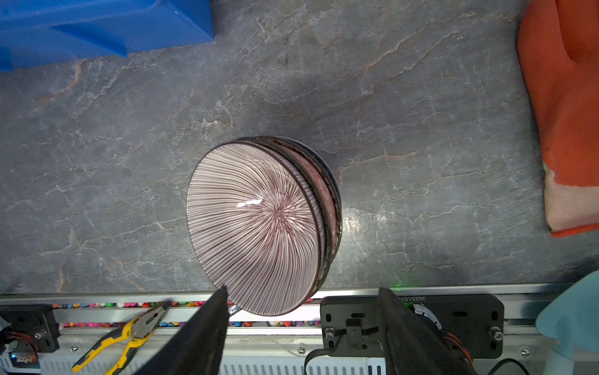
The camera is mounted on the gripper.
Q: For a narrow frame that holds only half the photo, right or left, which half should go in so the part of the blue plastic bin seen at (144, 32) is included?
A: left
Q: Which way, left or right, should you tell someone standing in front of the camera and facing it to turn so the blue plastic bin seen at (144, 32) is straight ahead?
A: right
